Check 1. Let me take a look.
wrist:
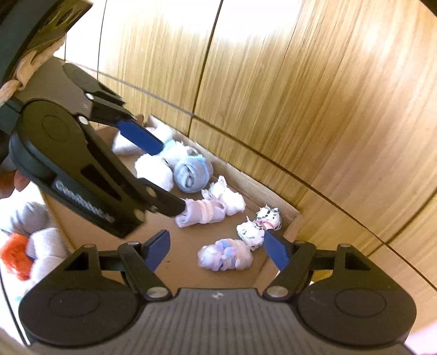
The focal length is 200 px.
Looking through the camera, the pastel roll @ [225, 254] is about 20.5 cm away.
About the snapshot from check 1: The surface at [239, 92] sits 22.9 cm from the camera.
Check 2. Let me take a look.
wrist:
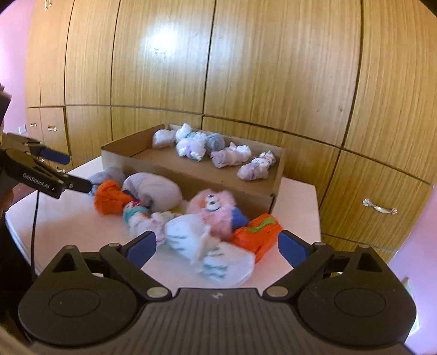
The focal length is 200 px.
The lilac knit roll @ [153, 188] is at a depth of 24.2 cm.
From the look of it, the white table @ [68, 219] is 22.6 cm from the camera.
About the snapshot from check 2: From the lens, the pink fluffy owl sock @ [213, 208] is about 21.5 cm away.
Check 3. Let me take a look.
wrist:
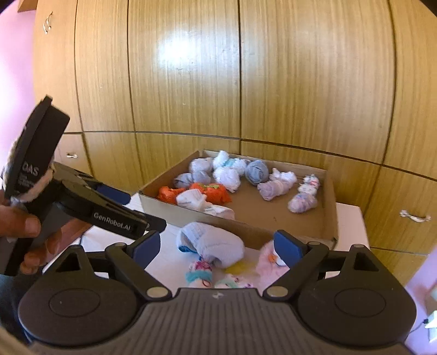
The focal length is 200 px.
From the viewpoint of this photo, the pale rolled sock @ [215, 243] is 23.3 cm away.
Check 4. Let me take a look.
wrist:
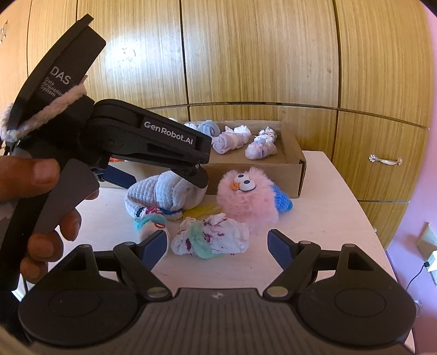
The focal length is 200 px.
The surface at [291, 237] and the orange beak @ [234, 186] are 7.3 cm apart.
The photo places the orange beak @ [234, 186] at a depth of 19.3 cm.
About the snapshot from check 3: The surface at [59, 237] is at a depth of 15.1 cm.
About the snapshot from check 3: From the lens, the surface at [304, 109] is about 36.7 cm away.
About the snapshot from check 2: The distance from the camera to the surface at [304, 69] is 33.2 cm.
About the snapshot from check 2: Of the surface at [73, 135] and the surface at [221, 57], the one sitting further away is the surface at [73, 135].
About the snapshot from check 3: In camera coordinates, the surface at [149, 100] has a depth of 50.4 cm.
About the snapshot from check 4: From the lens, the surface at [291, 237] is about 18.2 cm away.
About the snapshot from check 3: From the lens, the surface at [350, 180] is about 38.9 cm away.
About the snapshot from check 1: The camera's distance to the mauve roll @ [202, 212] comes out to 23.4 cm.
